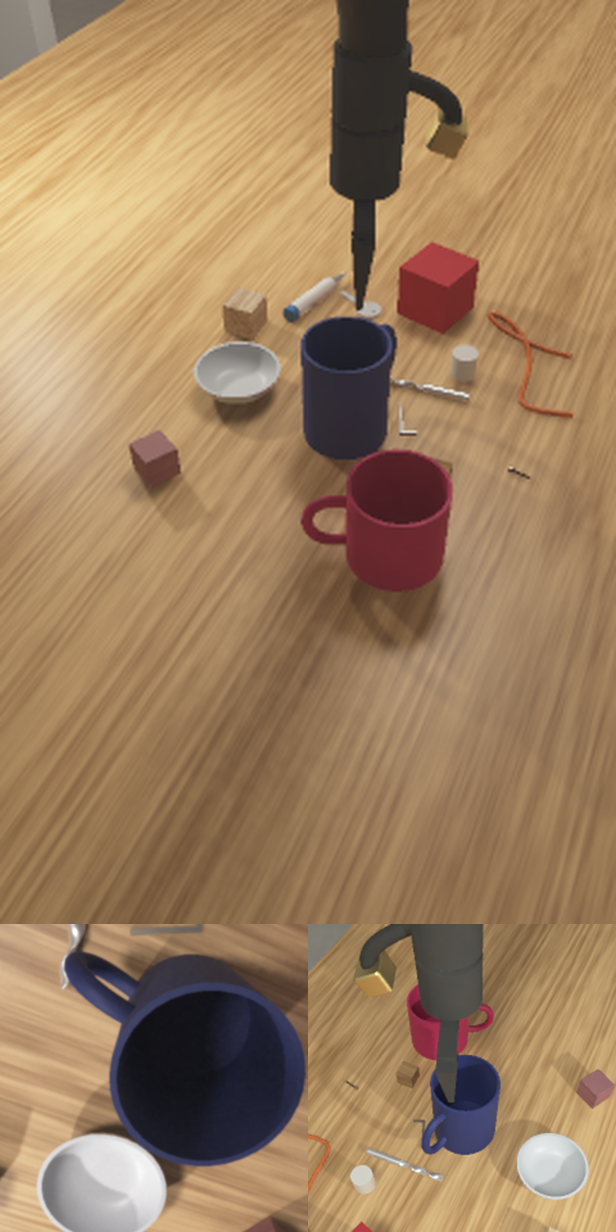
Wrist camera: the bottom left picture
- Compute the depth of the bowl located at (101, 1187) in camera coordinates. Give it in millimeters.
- 325 mm
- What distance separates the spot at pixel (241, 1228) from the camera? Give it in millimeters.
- 343 mm
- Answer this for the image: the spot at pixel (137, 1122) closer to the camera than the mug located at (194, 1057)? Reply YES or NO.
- YES
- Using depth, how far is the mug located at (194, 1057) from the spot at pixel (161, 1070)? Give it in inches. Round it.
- 1 in
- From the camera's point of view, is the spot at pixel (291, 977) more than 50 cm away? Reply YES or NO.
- NO
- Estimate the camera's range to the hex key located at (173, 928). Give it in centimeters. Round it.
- 26 cm
